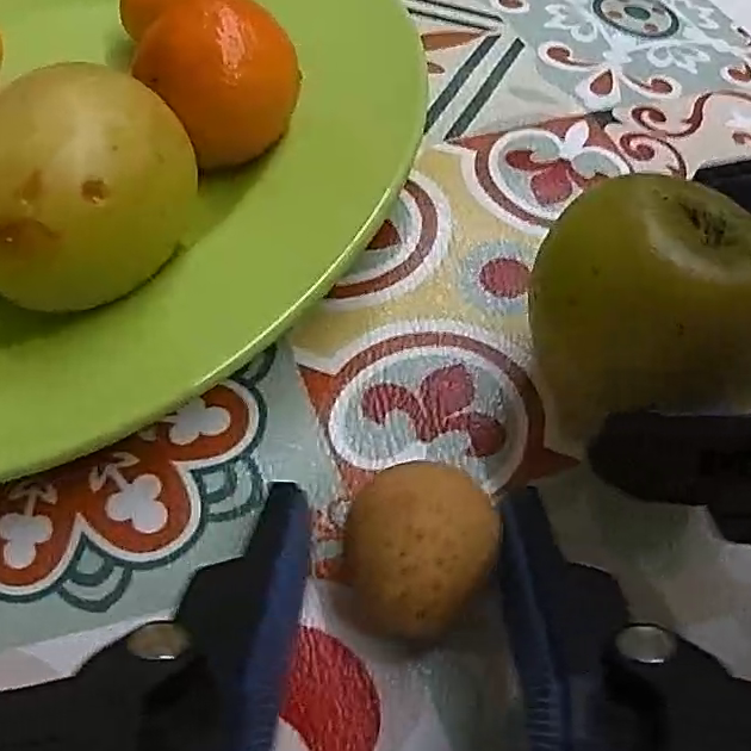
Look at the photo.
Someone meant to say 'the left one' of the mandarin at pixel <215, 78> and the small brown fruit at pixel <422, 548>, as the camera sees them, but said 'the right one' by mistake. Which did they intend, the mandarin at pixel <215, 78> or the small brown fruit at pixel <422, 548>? the mandarin
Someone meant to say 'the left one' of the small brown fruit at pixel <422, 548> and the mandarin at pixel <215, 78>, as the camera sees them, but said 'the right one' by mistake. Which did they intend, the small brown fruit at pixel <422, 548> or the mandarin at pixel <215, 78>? the mandarin
